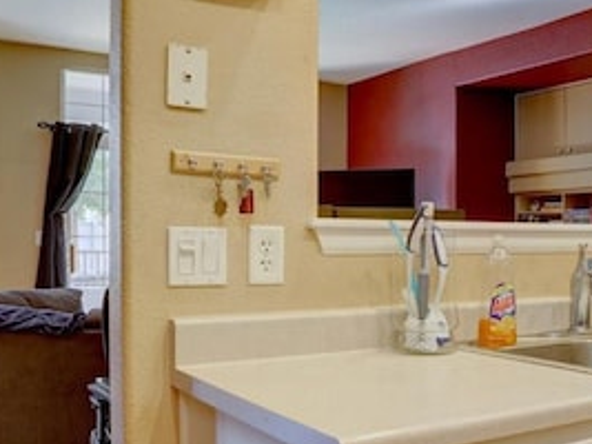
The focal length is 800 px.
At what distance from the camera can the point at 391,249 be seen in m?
1.71

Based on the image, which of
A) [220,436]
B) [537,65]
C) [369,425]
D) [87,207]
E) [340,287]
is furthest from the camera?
[87,207]

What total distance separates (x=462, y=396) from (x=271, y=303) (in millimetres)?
504

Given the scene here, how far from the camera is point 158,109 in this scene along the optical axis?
1473 mm

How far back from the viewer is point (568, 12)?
16.8 ft

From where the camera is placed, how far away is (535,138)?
610 cm

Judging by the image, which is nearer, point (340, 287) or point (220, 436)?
point (220, 436)

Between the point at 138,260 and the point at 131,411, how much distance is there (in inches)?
10.5

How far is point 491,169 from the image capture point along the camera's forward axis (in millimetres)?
6222

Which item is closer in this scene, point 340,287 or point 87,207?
point 340,287

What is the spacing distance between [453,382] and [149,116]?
703 millimetres

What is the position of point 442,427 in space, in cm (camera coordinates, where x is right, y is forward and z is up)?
(19, 100, -26)

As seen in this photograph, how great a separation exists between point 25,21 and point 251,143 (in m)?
4.65

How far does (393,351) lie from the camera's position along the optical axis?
163 centimetres

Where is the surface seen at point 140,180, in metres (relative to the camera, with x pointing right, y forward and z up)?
(-0.26, 1.46, 0.07)

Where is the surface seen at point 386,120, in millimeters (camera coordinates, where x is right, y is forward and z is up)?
(820, 7075, 890)

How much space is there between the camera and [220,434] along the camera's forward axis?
4.48ft

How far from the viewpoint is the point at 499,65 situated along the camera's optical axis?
5793mm

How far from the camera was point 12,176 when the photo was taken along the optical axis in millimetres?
6353

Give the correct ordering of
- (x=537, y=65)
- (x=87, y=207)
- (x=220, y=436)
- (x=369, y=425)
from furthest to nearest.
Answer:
1. (x=87, y=207)
2. (x=537, y=65)
3. (x=220, y=436)
4. (x=369, y=425)

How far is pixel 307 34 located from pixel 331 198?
4178 mm

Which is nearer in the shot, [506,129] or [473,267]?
[473,267]

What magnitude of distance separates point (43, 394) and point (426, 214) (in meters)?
2.29
